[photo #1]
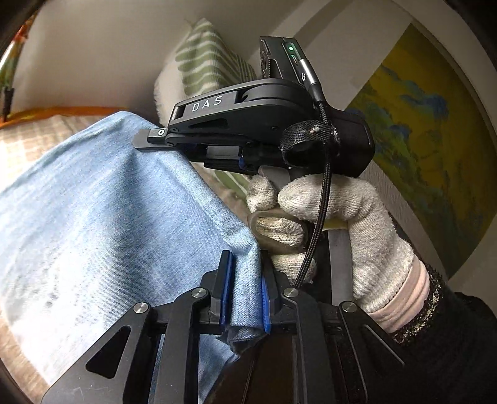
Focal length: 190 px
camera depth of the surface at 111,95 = 0.31 metres.
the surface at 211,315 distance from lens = 0.07 metres.
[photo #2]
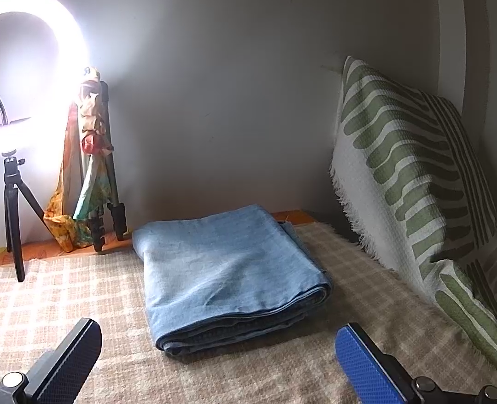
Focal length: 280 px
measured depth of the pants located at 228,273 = 0.37 metres.
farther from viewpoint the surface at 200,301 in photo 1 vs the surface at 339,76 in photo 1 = The surface at 339,76 in photo 1.
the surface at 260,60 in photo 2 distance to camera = 0.55 metres.
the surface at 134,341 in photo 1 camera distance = 0.05 metres.
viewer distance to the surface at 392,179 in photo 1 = 0.97 metres.
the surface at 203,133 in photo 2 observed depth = 0.56 metres.
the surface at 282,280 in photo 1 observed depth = 0.09 metres.
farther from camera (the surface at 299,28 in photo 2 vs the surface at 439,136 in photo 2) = The surface at 439,136 in photo 2.
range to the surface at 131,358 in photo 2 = 0.26 metres.
